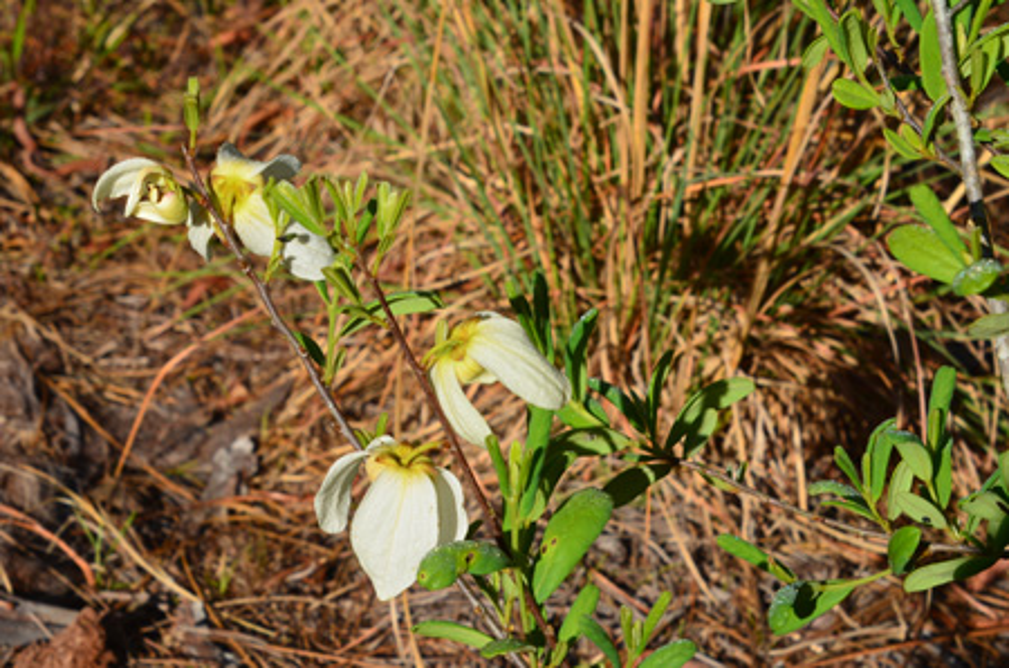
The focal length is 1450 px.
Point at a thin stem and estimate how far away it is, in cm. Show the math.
Location: (451, 440)
Edges: (362, 261), (550, 646)
Apparent size = √((550 − 362)² + (646 − 261)²) = 428 px
True size ≈ 14.8 cm
Depth = focal length × true size / apparent size = 1450 × 14.8 / 428 = 50.1 cm
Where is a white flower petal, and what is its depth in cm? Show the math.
Location: (395, 530)
Edges: (382, 599), (409, 474)
Apparent size = √((409 − 382)² + (599 − 474)²) = 128 px
True size ≈ 4.3 cm
Depth = focal length × true size / apparent size = 1450 × 4.3 / 128 = 48.7 cm
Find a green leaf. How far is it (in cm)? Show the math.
Location: (568, 539)
Edges: (534, 597), (599, 492)
Apparent size = √((599 − 534)² + (597 − 492)²) = 123 px
True size ≈ 4.3 cm
Depth = focal length × true size / apparent size = 1450 × 4.3 / 123 = 50.7 cm
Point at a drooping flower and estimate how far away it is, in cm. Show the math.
Location: (393, 509)
Edges: (373, 442), (413, 581)
Apparent size = √((413 − 373)² + (581 − 442)²) = 145 px
True size ≈ 4.9 cm
Depth = focal length × true size / apparent size = 1450 × 4.9 / 145 = 49.0 cm
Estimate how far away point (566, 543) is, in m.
0.505
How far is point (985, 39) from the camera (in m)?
0.475
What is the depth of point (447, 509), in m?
0.504
